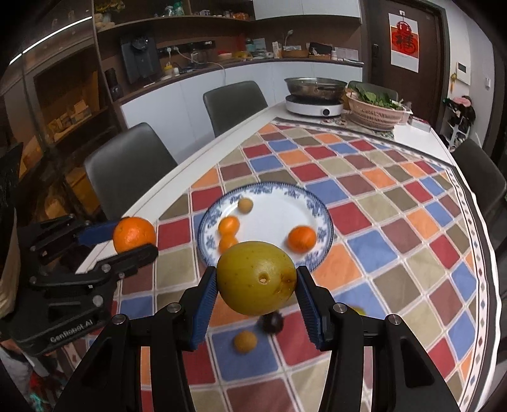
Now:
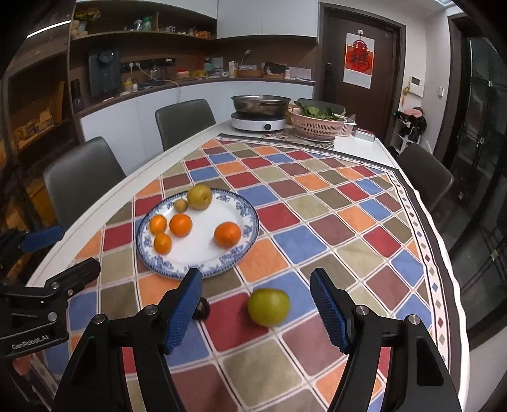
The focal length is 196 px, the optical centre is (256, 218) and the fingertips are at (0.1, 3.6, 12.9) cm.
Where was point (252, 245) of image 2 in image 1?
[328, 252]
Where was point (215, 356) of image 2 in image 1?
[285, 370]
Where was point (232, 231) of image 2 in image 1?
[308, 235]
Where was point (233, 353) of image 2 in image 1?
[303, 367]
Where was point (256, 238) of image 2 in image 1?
[331, 244]
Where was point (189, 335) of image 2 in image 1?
[258, 348]
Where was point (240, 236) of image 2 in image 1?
[316, 241]
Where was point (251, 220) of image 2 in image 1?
[325, 221]
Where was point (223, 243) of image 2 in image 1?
[297, 249]
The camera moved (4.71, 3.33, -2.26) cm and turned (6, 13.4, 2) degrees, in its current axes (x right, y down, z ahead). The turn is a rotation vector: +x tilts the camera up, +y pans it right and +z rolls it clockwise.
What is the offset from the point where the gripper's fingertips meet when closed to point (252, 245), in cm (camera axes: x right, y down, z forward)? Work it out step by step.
Same point in image 1: (328, 252)
Lens distortion: too large to triangulate
Depth by eye ≈ 29.6 cm
Right of the camera = (x − centre x) × depth ÷ focal length = (252 − 256) × 29.6 ÷ 196 = -0.6 cm
Down from the camera = (y − centre y) × depth ÷ focal length = (245 − 218) × 29.6 ÷ 196 = 4.1 cm
From the fingertips = (right, down, depth) − fingertips = (-0.6, 4.1, 29.6) − (0.1, 3.6, 12.9) = (-0.7, 0.5, 16.7) cm
Would the fingertips close on that exact spot? no
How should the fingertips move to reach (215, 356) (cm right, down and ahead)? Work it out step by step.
Same point in image 1: (285, 370)
Lens distortion: too large to triangulate
Depth by eye ≈ 18.0 cm
Right of the camera ≈ -4.7 cm
Down from the camera ≈ 15.9 cm
From the fingertips = (right, down, depth) − fingertips = (-4.7, 15.9, 18.0) − (0.1, 3.6, 12.9) = (-4.8, 12.3, 5.1) cm
Would the fingertips close on that exact spot? no
